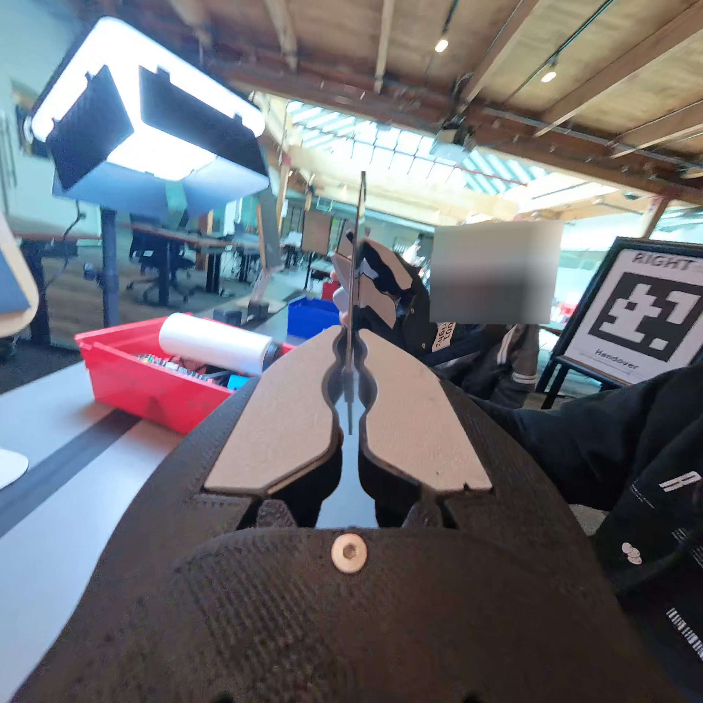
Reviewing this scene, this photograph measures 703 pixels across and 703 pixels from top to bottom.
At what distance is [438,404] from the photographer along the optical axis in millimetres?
86

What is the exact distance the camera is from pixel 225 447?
0.072m

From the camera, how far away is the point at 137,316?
2.770 m

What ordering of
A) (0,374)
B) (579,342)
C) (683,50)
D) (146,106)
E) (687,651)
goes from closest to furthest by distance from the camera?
(687,651), (146,106), (579,342), (0,374), (683,50)

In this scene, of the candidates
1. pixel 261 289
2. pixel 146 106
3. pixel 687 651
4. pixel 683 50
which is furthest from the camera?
pixel 683 50

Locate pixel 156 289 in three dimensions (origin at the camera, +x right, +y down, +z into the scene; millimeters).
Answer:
(-2373, -749, 3583)

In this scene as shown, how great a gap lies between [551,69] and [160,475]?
16.114 feet

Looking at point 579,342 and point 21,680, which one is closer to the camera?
point 21,680

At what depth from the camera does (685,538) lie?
27.7 cm

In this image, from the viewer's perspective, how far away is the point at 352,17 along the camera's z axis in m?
3.351

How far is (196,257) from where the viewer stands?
16.209 ft

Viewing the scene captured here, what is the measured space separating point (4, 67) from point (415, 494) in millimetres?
6321

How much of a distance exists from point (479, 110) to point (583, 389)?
13.218ft

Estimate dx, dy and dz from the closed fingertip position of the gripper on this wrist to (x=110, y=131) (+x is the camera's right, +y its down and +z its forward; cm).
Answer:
(-28.1, -24.8, 20.0)

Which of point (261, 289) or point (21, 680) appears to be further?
point (261, 289)

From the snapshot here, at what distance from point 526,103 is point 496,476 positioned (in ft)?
19.109

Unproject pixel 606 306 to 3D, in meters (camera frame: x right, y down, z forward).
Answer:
(0.583, -0.103, 0.674)

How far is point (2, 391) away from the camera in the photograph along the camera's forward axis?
144.6 centimetres

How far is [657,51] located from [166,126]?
4467 millimetres

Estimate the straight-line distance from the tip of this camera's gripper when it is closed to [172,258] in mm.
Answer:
3937

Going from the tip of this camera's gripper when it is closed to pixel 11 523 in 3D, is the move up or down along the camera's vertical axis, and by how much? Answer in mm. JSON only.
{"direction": "down", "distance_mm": 168}

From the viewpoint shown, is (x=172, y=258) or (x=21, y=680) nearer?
(x=21, y=680)

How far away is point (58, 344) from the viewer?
1905 millimetres

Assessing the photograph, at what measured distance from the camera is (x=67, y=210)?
179.76 inches

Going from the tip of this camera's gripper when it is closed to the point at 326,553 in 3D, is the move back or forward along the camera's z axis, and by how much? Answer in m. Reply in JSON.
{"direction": "back", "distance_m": 0.094}

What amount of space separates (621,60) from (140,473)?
5.101 m

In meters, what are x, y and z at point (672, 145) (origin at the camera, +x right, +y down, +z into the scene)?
(4.453, -2.856, 4.097)
